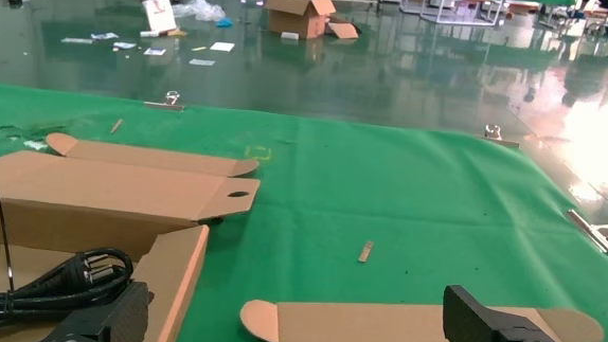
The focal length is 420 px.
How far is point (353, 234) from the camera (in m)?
0.469
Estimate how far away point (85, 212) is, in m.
0.394
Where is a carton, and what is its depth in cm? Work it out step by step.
Pixel: (293, 14)
Opposite edges: (269, 13), (325, 19)
Span in the image = √((325 − 269)² + (19 − 13)²) = 56 px
Physical span ≈ 57.2 cm
Depth = focal length × physical span ÷ span in the image = 420 × 57.2 ÷ 56 = 429.0 cm
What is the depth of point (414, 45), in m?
4.102
